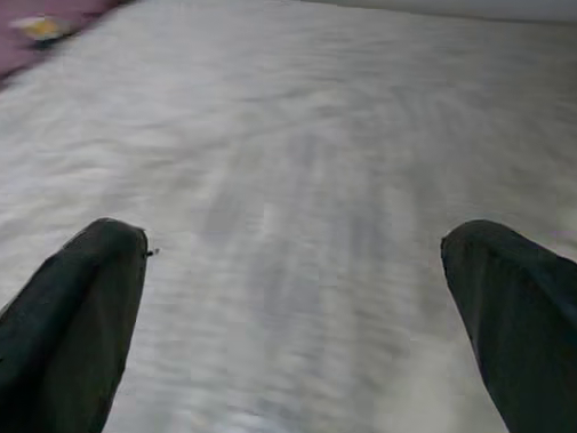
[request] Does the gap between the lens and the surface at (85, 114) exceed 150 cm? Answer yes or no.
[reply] no
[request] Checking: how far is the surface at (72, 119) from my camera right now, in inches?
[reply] 27.1
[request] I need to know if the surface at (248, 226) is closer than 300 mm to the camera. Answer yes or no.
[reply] no
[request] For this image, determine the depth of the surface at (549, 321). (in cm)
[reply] 7.1
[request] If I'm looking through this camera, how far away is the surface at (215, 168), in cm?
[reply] 60.4
